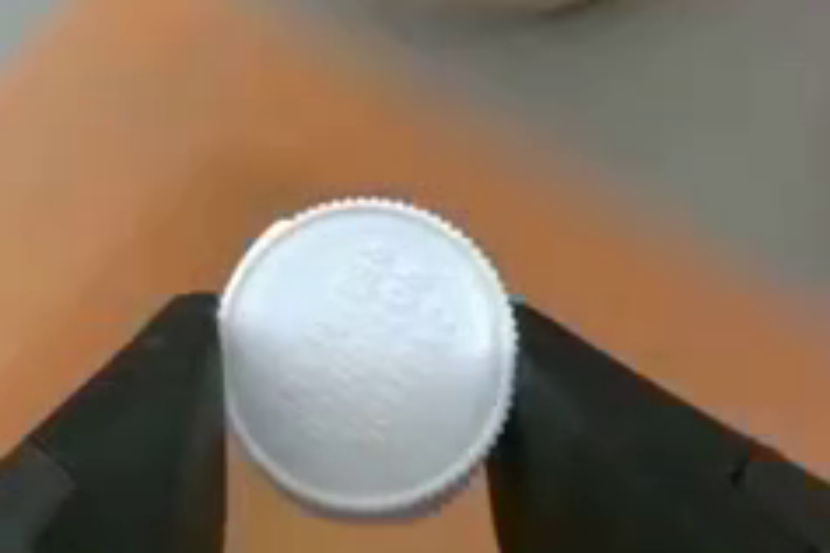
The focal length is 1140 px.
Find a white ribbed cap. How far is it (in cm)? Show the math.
Location: (369, 362)
Endpoints: (367, 197), (367, 516)
Span in pixels = 516 - 197 = 319 px
Actual span: about 2.6 cm
Depth = focal length * actual span / span in pixels = 1140 * 2.6 / 319 = 9.3 cm
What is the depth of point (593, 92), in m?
0.284
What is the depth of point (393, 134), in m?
0.286
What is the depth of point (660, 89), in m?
0.282
